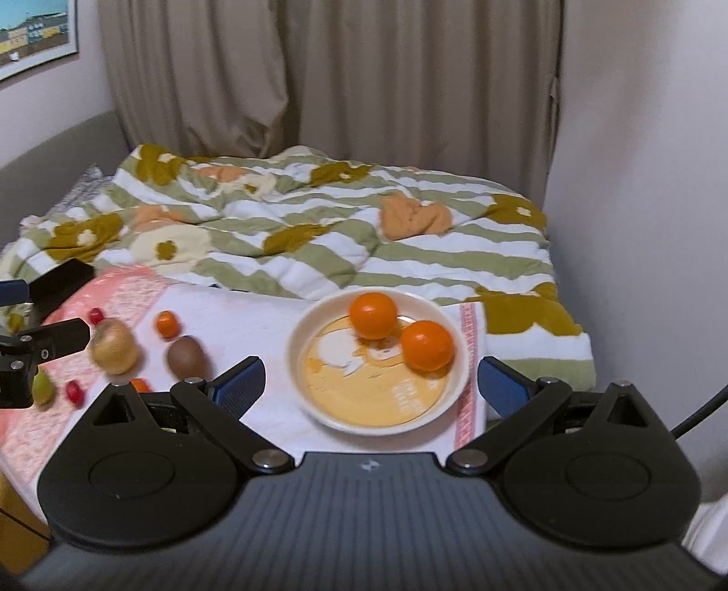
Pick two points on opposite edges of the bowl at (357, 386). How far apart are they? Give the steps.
True size ≈ 19.3 cm
Edge pixels: (285, 362), (468, 362)
Size in the image = 468 − 285 = 183 px
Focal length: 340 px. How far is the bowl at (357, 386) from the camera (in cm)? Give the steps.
Depth = focal length × true size / size in the image = 340 × 19.3 / 183 = 35.9 cm
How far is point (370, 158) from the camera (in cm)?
147.1
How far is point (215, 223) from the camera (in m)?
0.982
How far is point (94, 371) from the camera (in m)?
0.341
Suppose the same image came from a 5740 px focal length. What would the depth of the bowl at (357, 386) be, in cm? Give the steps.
Depth = focal length × true size / size in the image = 5740 × 19.3 / 183 = 605.4 cm
